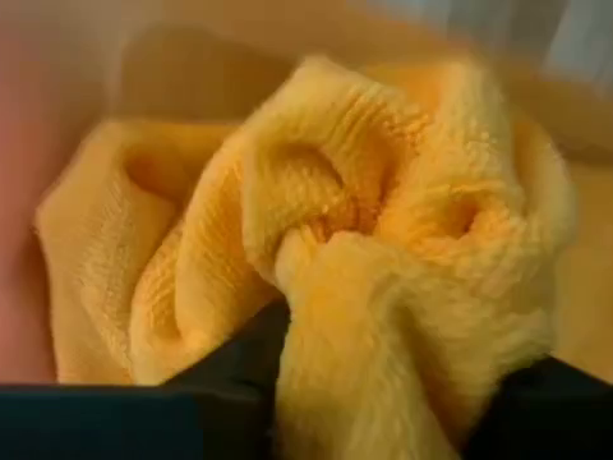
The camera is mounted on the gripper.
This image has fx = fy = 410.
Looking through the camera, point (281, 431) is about 6.2 cm away.
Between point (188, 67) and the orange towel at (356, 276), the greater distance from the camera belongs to point (188, 67).
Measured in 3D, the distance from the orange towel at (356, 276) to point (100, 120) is 11.5 cm.
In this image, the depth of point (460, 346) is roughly 5.9 cm.
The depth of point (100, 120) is 14.0 cm.
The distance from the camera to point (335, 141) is 8.0 cm.
